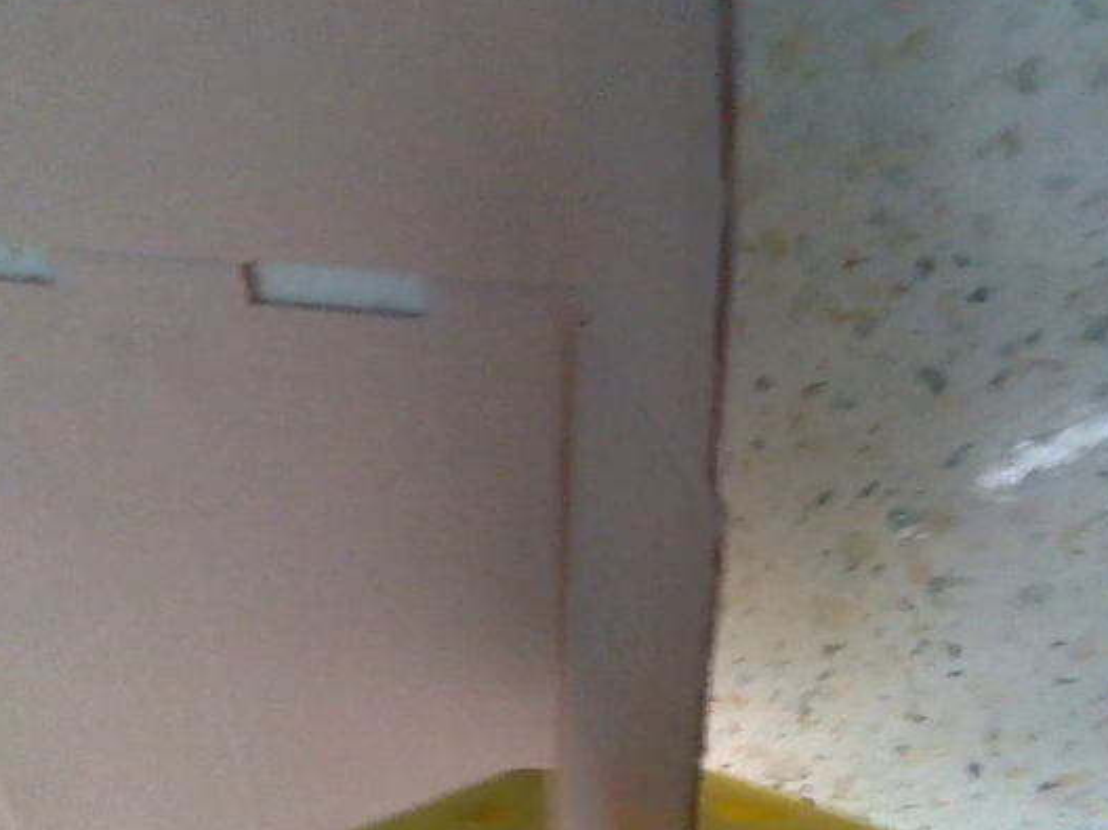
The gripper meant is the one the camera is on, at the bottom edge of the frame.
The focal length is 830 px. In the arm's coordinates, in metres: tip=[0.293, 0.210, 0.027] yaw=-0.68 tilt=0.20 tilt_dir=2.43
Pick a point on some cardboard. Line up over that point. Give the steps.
Cardboard: pixel (282, 574)
Spot straight below the gripper: (636, 714)
Error right in the image ~ -0.046 m
Error up in the image ~ 0.018 m
Image right, in the arm's axes = (cos(yaw), sin(yaw)) = (cos(-0.68), sin(-0.68)) = (0.778, -0.629)
Image up, in the arm's axes = (-sin(yaw), cos(yaw)) = (0.629, 0.778)
Move = error right * image right + error up * image up = -0.046 * (0.778, -0.629) + 0.018 * (0.629, 0.778) = (-0.024, 0.043) m
Target = tip + move = (0.293, 0.210) + (-0.024, 0.043) = (0.269, 0.253) m
Distance to move = sqrt((-0.024)**2 + 0.043**2) = 0.049 m
Lined up to begin with (within 0.02 m)? 0.049 >= 0.02, so no
